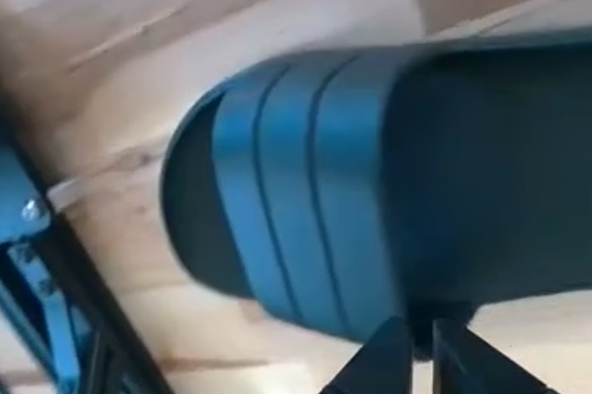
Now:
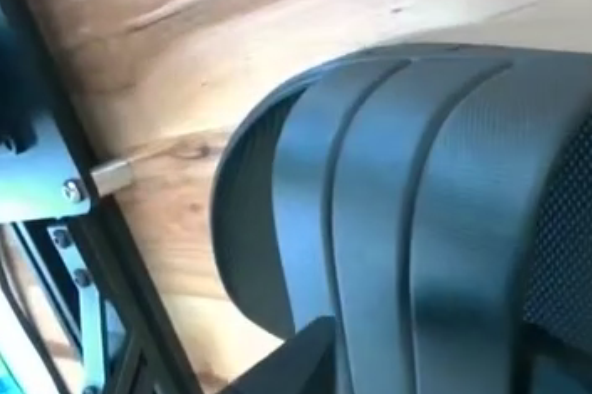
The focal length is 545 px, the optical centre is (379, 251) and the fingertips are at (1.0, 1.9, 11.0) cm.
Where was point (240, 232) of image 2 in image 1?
[190, 215]
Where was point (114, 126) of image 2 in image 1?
[61, 151]
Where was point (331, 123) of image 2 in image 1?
[248, 115]
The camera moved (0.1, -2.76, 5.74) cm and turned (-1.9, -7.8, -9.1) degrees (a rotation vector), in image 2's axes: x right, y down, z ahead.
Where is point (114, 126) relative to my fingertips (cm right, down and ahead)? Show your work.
In image 1: (61, 151)
Lens distortion: small
With the camera's turn undone = (61, 151) rotated by (1.9, 7.8, 9.1) degrees = (171, 98)
Shift in x = 171 − 114 = 57 px
Pixels from centre = 171 − 379 = -208 px
Depth = (focal length × move right − pixels from centre × move ahead) / shift = (545 × 0.1 − (-208) × 5.74) / 57 = (54.5 − (-1193.92)) / 57 = 1248.42 / 57 = 21.9 cm
Right of the camera = (x − centre x) × depth / focal length = (114 − 379) × 21.9 / 545 = -10.6 cm
Down from the camera = (y − centre y) × depth / focal length = (126 − 251) × 21.9 / 545 = -5.0 cm
Offset = (right, down, depth) − fingertips = (-10.6, -5.0, 21.9) − (1.0, 1.9, 11.0) = (-11.6, -6.9, 10.9) cm
Between the fingers? no
